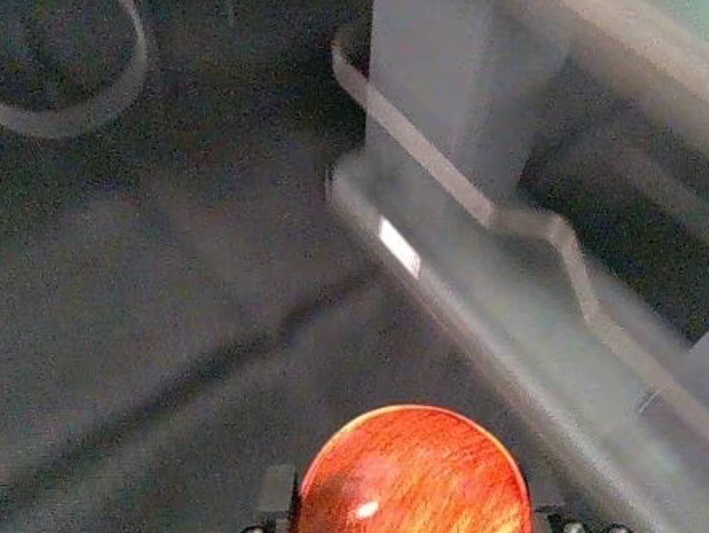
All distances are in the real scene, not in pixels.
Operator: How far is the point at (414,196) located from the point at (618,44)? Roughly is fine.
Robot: About 6 inches
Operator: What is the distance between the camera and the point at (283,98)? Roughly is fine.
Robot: About 13 inches
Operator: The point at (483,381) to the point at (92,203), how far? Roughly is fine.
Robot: About 8 inches
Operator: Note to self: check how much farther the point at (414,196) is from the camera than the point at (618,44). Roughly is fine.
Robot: About 6 inches
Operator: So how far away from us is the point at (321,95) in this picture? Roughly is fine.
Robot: About 13 inches
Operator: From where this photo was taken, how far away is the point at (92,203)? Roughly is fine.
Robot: About 11 inches
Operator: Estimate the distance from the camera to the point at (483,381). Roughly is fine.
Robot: About 10 inches
